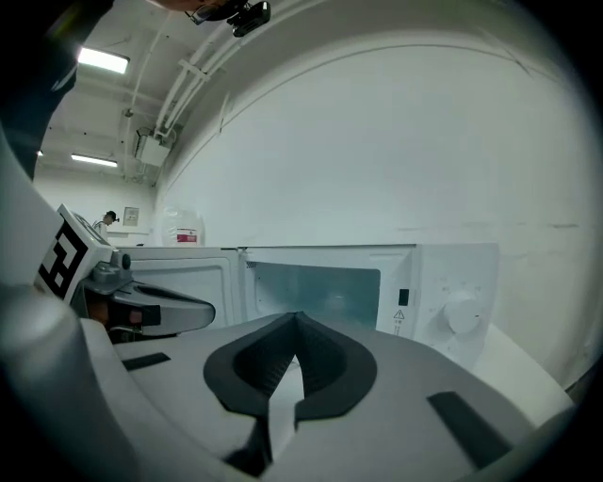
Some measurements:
**Distance of pixel (393, 265) from camera < 0.065 meters?**
nope

**what depth is pixel (226, 297) at**
0.289 meters

**I'd like to know the distance between pixel (221, 306) and pixel (203, 252).**
0.128 meters

**What's the distance from my viewpoint to pixel (195, 256)?**
0.243 meters

**Please tell me the depth of pixel (203, 252) as seen from the camera.**
0.254 meters

**I need to know: is pixel (232, 323) nearer the camera than pixel (305, 298) is?**
yep

**From the camera, how far is pixel (221, 306)?**
0.279 meters

**How far is pixel (232, 323) to pixel (195, 256)?**
0.180 meters

